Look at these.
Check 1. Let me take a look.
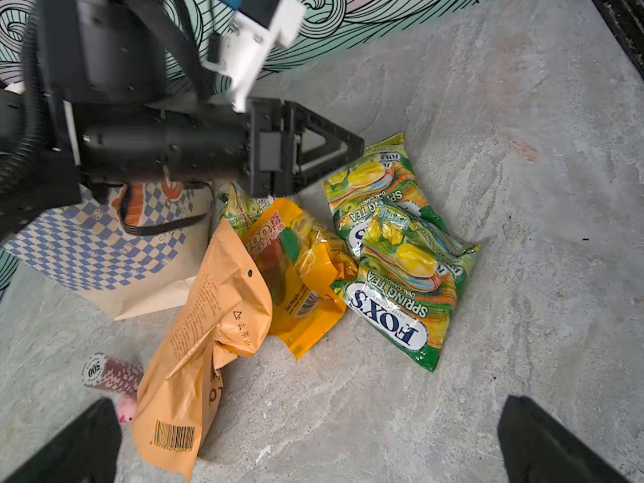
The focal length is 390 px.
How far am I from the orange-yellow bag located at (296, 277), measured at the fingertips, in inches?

14.8 in

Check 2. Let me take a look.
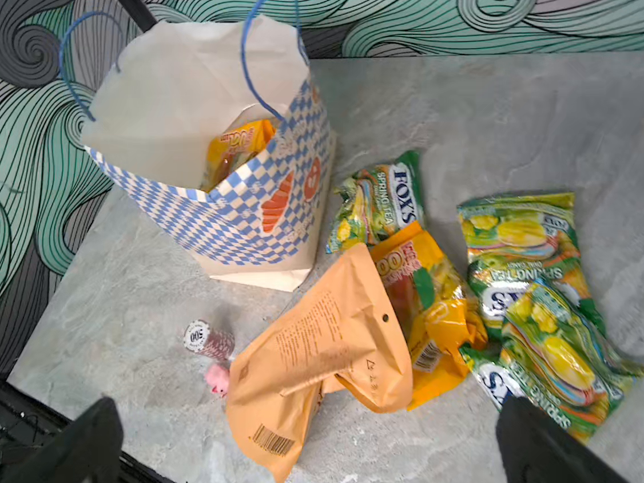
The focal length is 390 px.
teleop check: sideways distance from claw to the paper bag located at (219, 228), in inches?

3.8 in to the left

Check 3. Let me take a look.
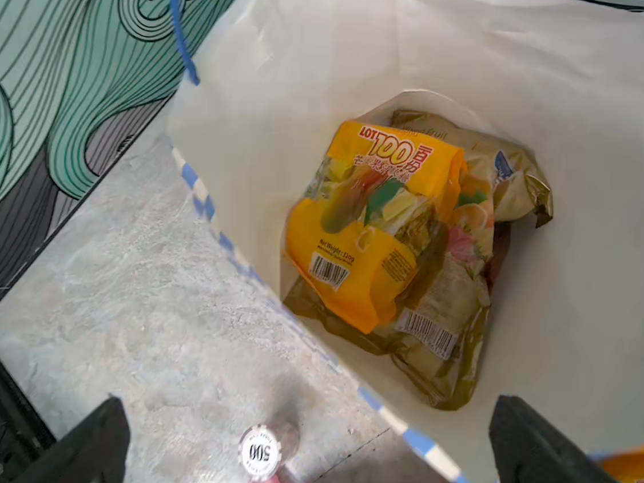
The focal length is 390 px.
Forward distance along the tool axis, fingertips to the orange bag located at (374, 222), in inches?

9.7 in

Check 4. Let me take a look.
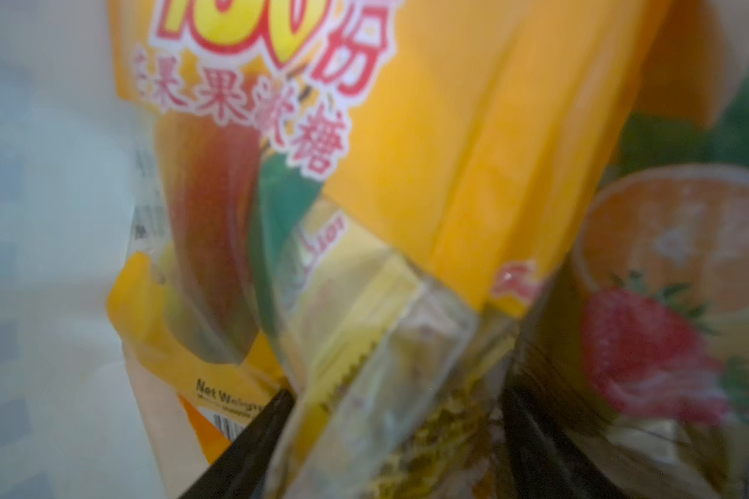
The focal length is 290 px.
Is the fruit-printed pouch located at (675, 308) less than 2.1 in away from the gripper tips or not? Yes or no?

no

